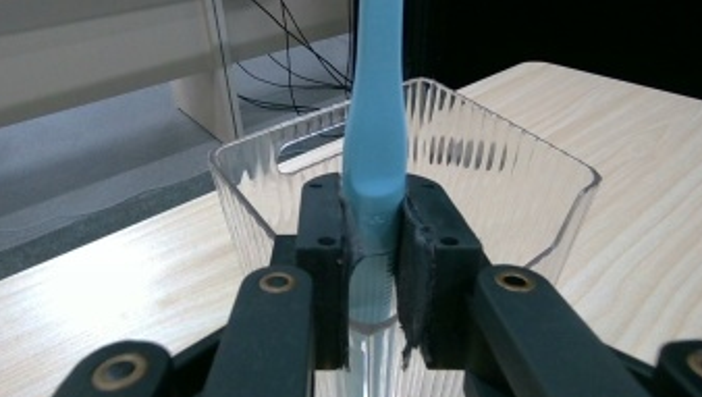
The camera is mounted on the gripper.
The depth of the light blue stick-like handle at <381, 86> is 8 centimeters.
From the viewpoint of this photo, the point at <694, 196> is 32 centimeters away.
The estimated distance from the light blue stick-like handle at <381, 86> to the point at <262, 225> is 5 centimeters.
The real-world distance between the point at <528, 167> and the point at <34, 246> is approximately 155 centimeters.
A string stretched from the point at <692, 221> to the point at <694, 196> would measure 3 centimeters.
